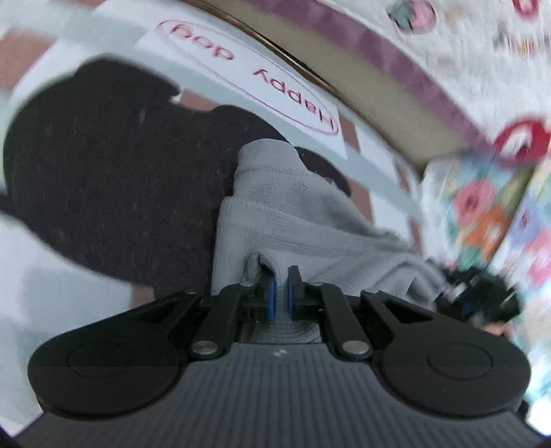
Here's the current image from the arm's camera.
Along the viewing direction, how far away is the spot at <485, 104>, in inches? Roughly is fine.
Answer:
It's about 14 in away.
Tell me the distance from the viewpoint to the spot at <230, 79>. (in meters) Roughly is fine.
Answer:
I'd estimate 0.31 m.
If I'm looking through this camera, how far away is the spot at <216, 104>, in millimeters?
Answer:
Around 272 mm.
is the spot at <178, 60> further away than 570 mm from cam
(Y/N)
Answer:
N.
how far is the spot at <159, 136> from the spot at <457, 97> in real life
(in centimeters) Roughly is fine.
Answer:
Roughly 49 cm.
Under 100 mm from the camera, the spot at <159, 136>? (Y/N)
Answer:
N.
